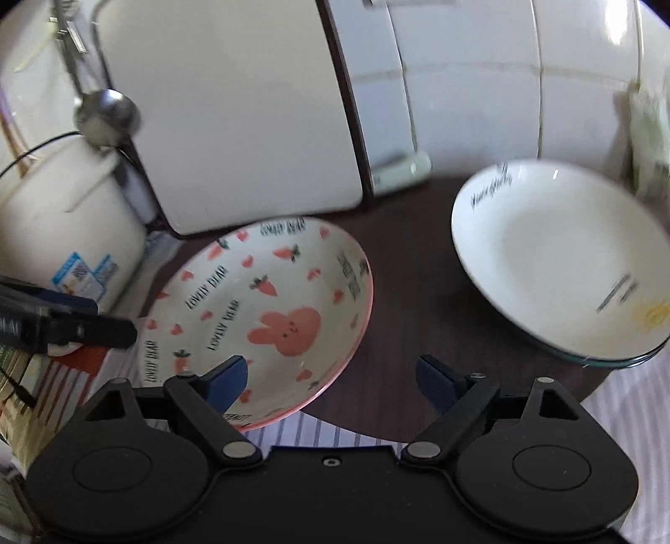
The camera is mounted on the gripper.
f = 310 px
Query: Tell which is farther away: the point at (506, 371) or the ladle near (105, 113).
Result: The ladle near (105, 113) is further away.
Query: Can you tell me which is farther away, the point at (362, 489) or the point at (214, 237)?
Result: The point at (214, 237) is further.
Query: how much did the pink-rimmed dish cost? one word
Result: Unknown
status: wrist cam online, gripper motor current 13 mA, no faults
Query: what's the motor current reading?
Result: 13 mA
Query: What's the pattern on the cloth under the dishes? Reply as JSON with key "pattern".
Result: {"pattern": "striped"}
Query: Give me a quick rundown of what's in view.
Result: A black two-fingered gripper is open at the bottom of the frame, over a dark brown surface with striped cloth around it. There's a decorated dish with a pink rim on the left and white dishware on the right. Behind them are a white board with a dark edge, a hanging metal utensil, a white container and a white tiled wall.
